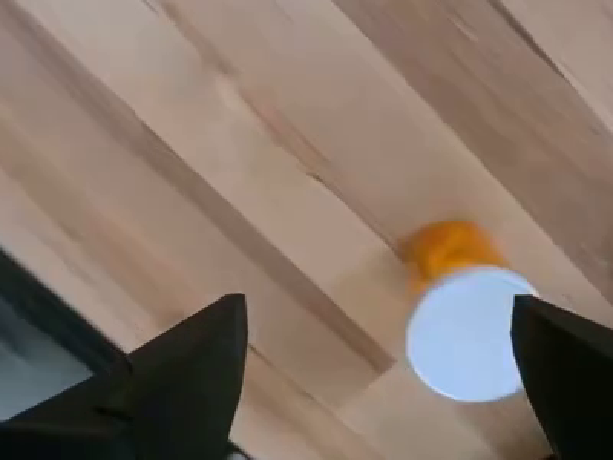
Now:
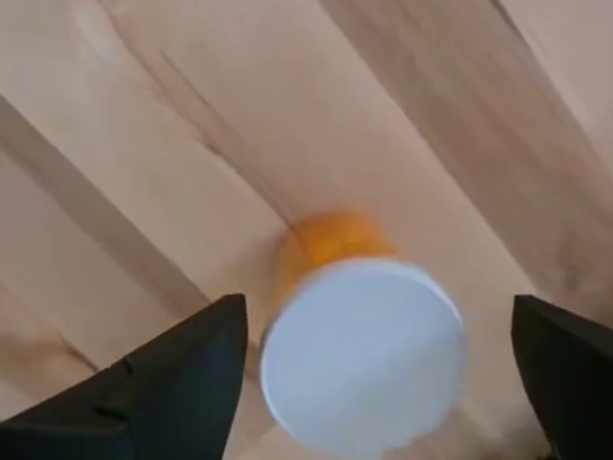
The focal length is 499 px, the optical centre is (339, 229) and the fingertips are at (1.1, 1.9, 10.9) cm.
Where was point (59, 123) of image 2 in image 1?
[210, 165]
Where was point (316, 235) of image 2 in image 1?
[426, 244]
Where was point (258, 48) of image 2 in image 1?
[343, 99]
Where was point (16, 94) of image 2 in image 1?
[182, 147]
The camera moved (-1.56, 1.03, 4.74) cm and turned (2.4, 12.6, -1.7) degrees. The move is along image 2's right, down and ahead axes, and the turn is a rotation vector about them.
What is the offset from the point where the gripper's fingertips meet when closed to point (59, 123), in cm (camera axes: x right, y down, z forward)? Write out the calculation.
Same point in image 1: (210, 165)
Lens distortion: small
Without the rotation = (210, 165) rotated by (-2.4, -12.6, 1.7) degrees = (87, 176)
Shift in y = 176 − 123 = 53 px
Pixels from centre = 176 − 229 = -53 px
Depth = (focal length × move down − pixels from centre × move ahead) / shift = (499 × 1.03 − (-53) × 4.74) / 53 = (513.97 − (-251.22)) / 53 = 765.19 / 53 = 14.4 cm
Right of the camera = (x − centre x) × depth / focal length = (59 − 339) × 14.4 / 499 = -8.1 cm
Down from the camera = (y − centre y) × depth / focal length = (123 − 229) × 14.4 / 499 = -3.1 cm
From the fingertips = (right, down, depth) − fingertips = (-8.1, -3.1, 14.4) − (1.1, 1.9, 10.9) = (-9.2, -5.0, 3.5) cm
If I closed now, would that point be between the fingertips? no
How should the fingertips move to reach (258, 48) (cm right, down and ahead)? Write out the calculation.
Same point in image 1: (343, 99)
Lens distortion: small
Without the rotation = (343, 99) rotated by (-2.4, -12.6, 1.7) degrees = (236, 117)
Shift in y = 117 − 48 = 69 px
Pixels from centre = 117 − 229 = -112 px
Depth = (focal length × move down − pixels from centre × move ahead) / shift = (499 × 1.03 − (-112) × 4.74) / 69 = (513.97 − (-530.88)) / 69 = 1044.85 / 69 = 15.1 cm
Right of the camera = (x − centre x) × depth / focal length = (258 − 339) × 15.1 / 499 = -2.5 cm
Down from the camera = (y − centre y) × depth / focal length = (48 − 229) × 15.1 / 499 = -5.5 cm
From the fingertips = (right, down, depth) − fingertips = (-2.5, -5.5, 15.1) − (1.1, 1.9, 10.9) = (-3.6, -7.4, 4.2) cm
If I closed now, would that point be between the fingertips? no
